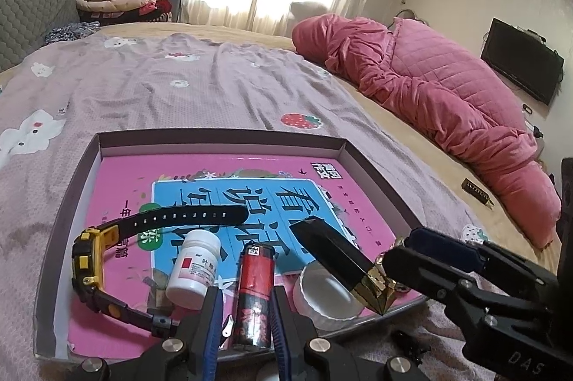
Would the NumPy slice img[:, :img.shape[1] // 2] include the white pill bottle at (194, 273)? yes
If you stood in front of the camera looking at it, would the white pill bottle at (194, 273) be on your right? yes
